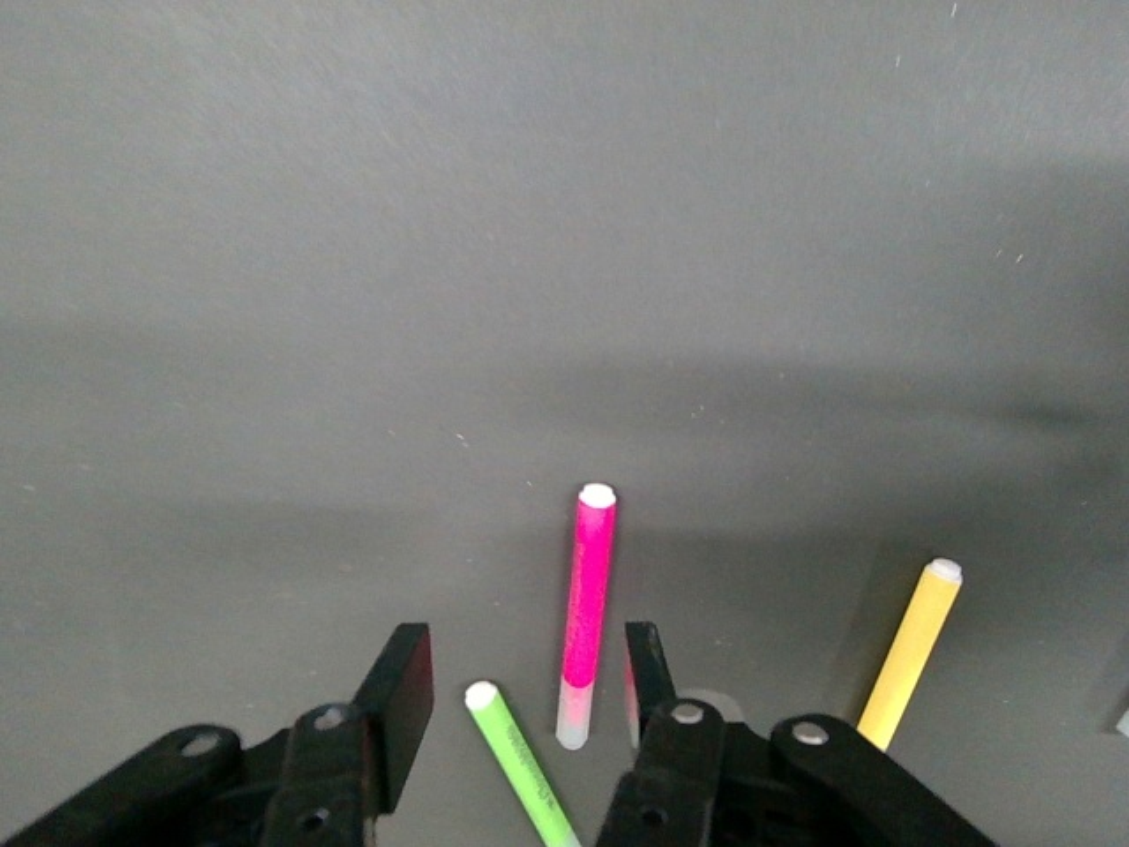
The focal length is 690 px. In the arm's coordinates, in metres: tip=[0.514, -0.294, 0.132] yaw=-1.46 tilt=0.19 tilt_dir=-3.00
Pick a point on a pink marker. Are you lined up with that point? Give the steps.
Pink marker: at (597, 498)
Where the gripper would land: (543, 484)
Gap right in the picture: about 0.024 m
Gap up in the picture: about -0.005 m
Picture right, in the arm's axes = (cos(yaw), sin(yaw)) = (cos(-1.46), sin(-1.46)) = (0.111, -0.994)
Picture up, in the arm's axes = (-sin(yaw), cos(yaw)) = (0.994, 0.111)
Move = gap right * picture right + gap up * picture up = 0.024 * (0.111, -0.994) + (-0.005) * (0.994, 0.111) = (-0.002, -0.024) m
New position = tip + move = (0.514, -0.294) + (-0.002, -0.024) = (0.512, -0.318) m
Length of the move = sqrt((-0.002)^2 + (-0.024)^2) = 0.024 m
Lined up (within 0.02 m)? 0.024 >= 0.02, so no
